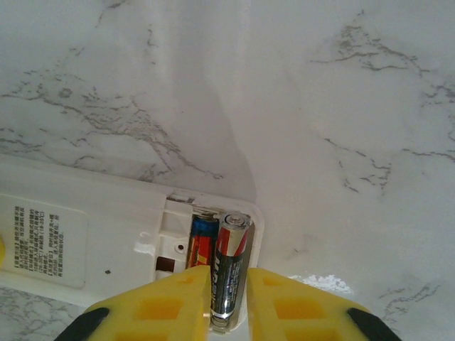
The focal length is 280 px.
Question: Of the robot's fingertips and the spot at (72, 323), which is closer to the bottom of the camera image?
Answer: The spot at (72, 323).

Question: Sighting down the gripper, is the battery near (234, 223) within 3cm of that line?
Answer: Yes.

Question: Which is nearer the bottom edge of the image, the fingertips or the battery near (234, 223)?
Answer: The fingertips.

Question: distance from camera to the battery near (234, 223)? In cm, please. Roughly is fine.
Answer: 10cm.

